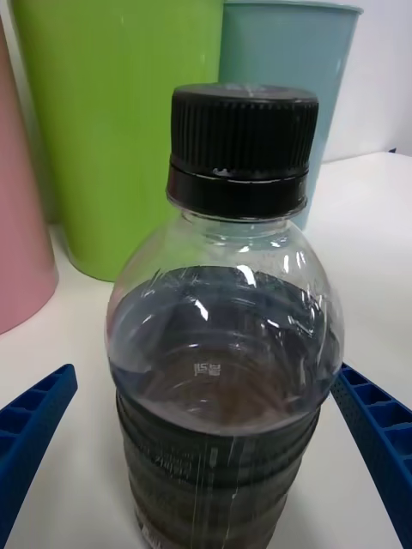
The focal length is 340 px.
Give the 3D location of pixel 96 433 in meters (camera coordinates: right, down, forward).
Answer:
(-0.063, 0.092, 0.197)

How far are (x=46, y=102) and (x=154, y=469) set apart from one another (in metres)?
0.25

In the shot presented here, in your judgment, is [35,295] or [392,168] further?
[392,168]

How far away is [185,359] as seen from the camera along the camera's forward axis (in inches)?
3.22

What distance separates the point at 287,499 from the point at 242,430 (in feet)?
0.40

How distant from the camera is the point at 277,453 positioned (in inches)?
3.45

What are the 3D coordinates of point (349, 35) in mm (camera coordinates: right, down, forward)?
(131, -218, 302)

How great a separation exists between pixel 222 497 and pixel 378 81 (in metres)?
0.75

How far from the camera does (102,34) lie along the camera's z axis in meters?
0.20

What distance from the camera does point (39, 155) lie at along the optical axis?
1.135 feet

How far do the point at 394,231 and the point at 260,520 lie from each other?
0.41 meters

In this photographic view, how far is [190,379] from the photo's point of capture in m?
0.08

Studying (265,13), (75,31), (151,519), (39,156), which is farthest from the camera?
(39,156)

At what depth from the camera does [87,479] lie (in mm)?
175

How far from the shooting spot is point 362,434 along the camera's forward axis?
114 millimetres

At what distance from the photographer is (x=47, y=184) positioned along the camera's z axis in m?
0.37

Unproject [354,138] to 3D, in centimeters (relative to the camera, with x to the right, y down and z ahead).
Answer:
(30.4, -27.9, 67.7)

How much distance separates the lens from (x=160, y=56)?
0.22 metres

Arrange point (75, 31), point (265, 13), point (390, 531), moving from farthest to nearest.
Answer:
1. point (265, 13)
2. point (75, 31)
3. point (390, 531)

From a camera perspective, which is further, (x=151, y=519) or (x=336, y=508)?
(x=336, y=508)

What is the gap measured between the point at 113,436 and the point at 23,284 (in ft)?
0.46

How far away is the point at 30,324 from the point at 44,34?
0.20m

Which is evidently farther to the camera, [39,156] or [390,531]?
[39,156]
